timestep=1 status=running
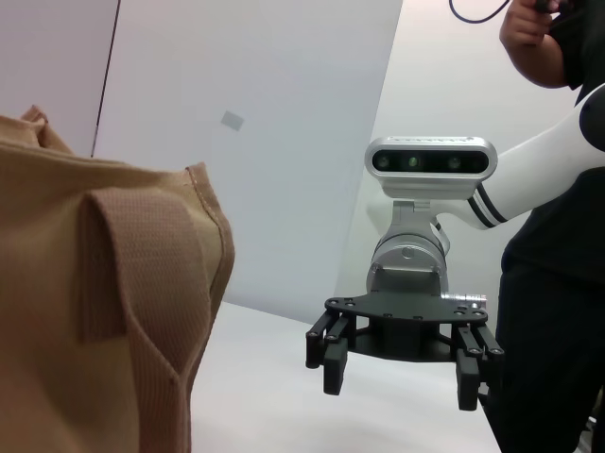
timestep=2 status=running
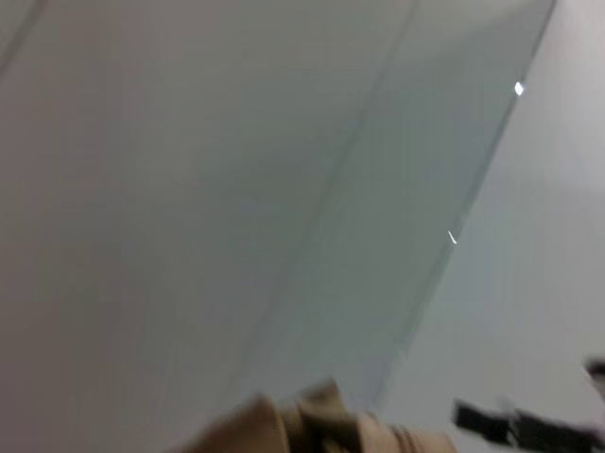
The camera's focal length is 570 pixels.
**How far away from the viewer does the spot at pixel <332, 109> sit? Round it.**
59 cm

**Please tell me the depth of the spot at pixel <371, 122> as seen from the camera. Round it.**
64 cm

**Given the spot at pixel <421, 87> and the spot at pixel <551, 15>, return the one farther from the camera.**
The spot at pixel <551, 15>

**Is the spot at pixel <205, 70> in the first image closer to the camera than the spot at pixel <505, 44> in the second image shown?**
No

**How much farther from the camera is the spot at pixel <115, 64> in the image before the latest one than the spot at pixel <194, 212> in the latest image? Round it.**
58 cm

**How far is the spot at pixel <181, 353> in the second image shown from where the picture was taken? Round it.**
52 cm

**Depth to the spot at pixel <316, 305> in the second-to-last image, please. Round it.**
111 cm

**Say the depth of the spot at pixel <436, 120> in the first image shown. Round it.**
166 cm

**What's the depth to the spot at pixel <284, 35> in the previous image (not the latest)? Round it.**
103 cm

